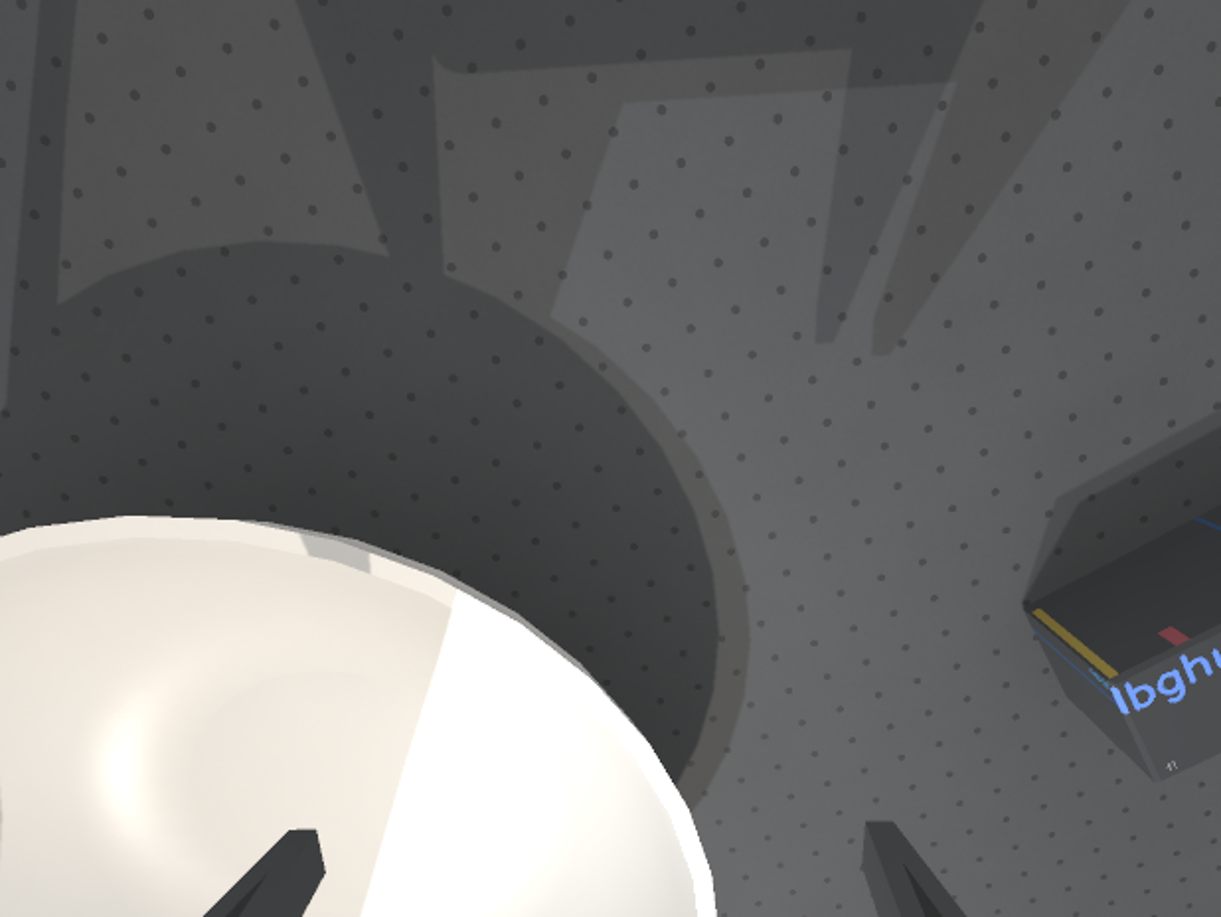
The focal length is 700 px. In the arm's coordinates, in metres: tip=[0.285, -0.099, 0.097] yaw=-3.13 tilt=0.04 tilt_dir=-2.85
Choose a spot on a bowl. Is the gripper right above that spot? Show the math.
Bowl: at (269, 724)
Where the gripper would land: (600, 714)
Error right in the image ≈ -0.069 m
Error up in the image ≈ -0.021 m
Image right, in the arm's axes = (cos(yaw), sin(yaw)) = (cos(-3.13), sin(-3.13)) = (-1.000, -0.012)
Image up, in the arm's axes = (-sin(yaw), cos(yaw)) = (0.012, -1.000)
Move = error right × image right + error up × image up = -0.069 × (-1.000, -0.012) + (-0.021) × (0.012, -1.000) = (0.069, 0.022) m
Target = tip + move = (0.285, -0.099) + (0.069, 0.022) = (0.354, -0.077) m
Length of the move = √(0.069² + 0.022²) = 0.072 m
Lined up (within 0.02 m)? 0.072 ≥ 0.02, so no
